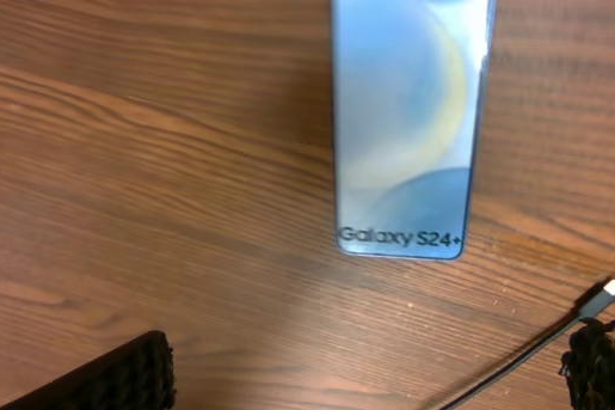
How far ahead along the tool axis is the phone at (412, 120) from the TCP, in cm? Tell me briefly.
Still 13.0 cm.
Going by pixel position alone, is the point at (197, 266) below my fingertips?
No.
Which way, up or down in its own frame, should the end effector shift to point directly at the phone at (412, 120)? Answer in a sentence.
You'd move up.
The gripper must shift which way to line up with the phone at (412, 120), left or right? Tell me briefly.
From what I can see, right.
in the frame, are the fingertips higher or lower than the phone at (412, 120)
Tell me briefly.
In the frame, the fingertips appear lower than the phone at (412, 120).
